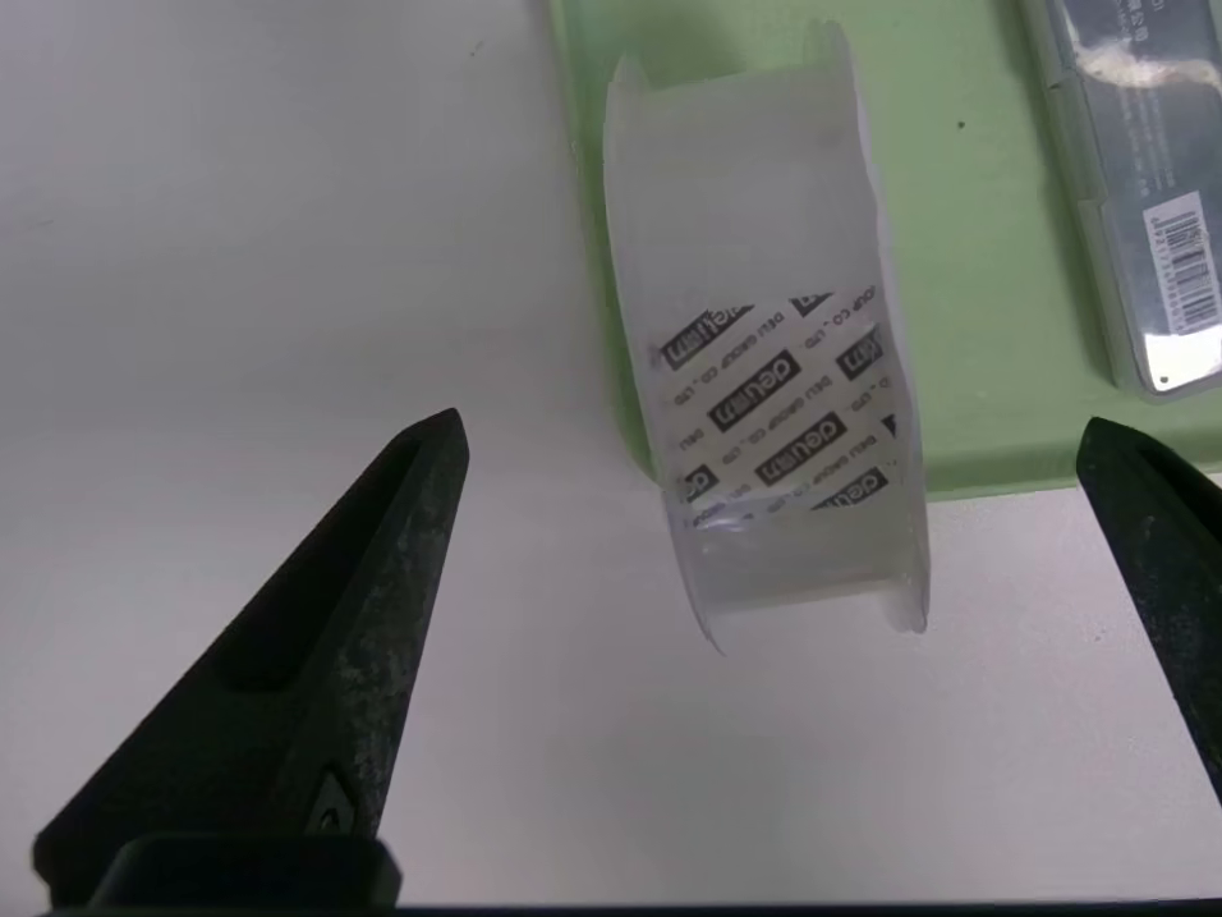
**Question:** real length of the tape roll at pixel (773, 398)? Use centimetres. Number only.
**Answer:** 8

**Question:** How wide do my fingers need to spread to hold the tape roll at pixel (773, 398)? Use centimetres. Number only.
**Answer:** 3

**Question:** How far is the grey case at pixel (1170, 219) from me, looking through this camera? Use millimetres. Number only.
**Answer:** 178

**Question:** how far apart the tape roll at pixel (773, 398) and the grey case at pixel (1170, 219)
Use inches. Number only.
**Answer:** 5

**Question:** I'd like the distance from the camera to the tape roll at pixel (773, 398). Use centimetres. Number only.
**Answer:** 11

